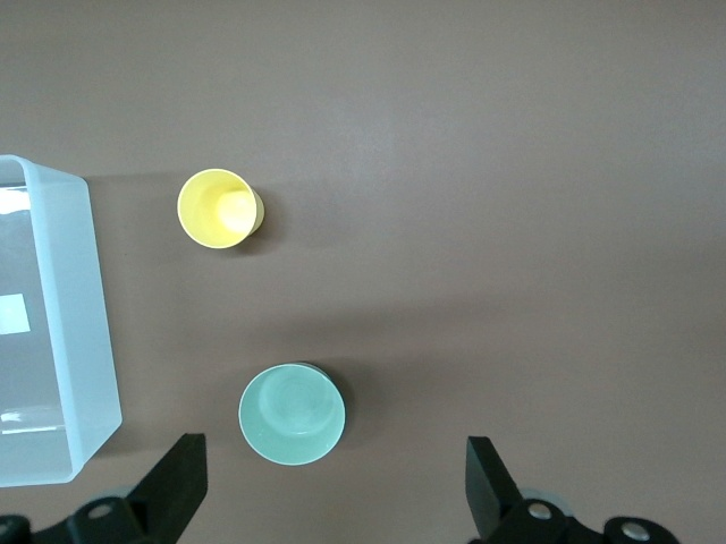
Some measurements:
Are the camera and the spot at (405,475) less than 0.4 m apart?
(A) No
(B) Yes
(A)
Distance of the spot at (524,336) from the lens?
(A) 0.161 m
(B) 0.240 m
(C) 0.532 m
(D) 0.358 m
(C)
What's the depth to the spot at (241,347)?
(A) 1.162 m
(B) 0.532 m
(B)
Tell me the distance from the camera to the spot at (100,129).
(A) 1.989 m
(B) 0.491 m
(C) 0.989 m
(B)
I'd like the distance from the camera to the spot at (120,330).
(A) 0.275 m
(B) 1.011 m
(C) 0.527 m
(C)
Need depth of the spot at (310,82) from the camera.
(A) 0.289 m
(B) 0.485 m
(B)
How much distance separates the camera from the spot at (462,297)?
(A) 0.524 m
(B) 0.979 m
(A)
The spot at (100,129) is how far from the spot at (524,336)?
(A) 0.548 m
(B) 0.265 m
(A)
